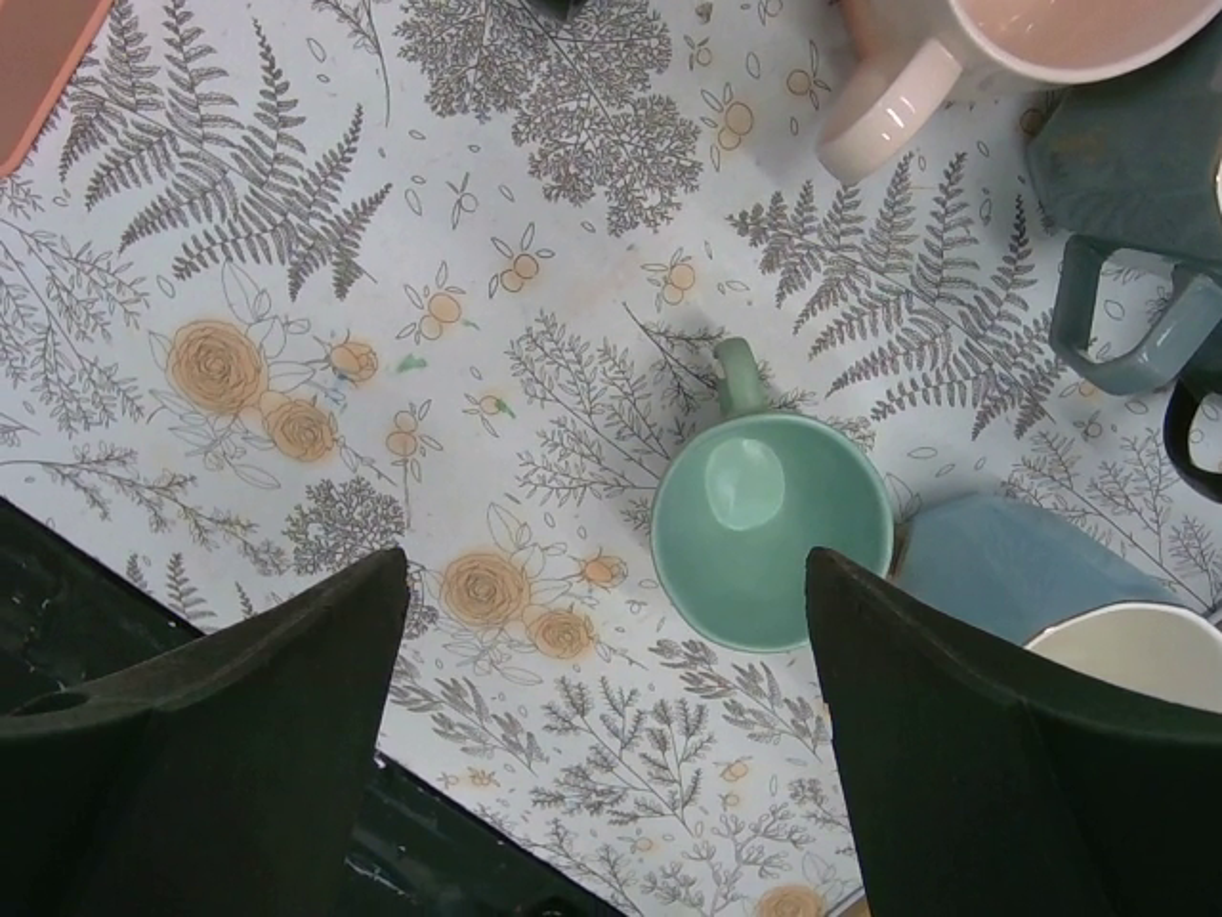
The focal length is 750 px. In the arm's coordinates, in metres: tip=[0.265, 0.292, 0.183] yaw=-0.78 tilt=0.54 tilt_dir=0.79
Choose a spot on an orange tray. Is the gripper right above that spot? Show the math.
Orange tray: at (44, 33)
Spot straight below the gripper: (611, 378)
Offset right in the image ≈ -0.188 m
Offset up in the image ≈ 0.122 m
Image right, in the arm's axes = (cos(yaw), sin(yaw)) = (cos(-0.78), sin(-0.78)) = (0.711, -0.703)
Image up, in the arm's axes = (-sin(yaw), cos(yaw)) = (0.703, 0.711)
Move = offset right × image right + offset up × image up = -0.188 × (0.711, -0.703) + 0.122 × (0.703, 0.711) = (-0.048, 0.219) m
Target = tip + move = (0.265, 0.292) + (-0.048, 0.219) = (0.217, 0.511) m
Length of the move = √((-0.048)² + 0.219²) = 0.224 m
Lined up (within 0.02 m)? 0.224 ≥ 0.02, so no
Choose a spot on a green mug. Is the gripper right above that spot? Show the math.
Green mug: at (770, 486)
Spot straight below the gripper: (611, 378)
Offset right in the image ≈ 0.068 m
Offset up in the image ≈ -0.048 m
Image right, in the arm's axes = (cos(yaw), sin(yaw)) = (cos(-0.78), sin(-0.78)) = (0.711, -0.703)
Image up, in the arm's axes = (-sin(yaw), cos(yaw)) = (0.703, 0.711)
Move = offset right × image right + offset up × image up = 0.068 × (0.711, -0.703) + (-0.048) × (0.703, 0.711) = (0.015, -0.082) m
Target = tip + move = (0.265, 0.292) + (0.015, -0.082) = (0.280, 0.210) m
Length of the move = √(0.015² + (-0.082)²) = 0.083 m
Lined up (within 0.02 m)? 0.083 ≥ 0.02, so no
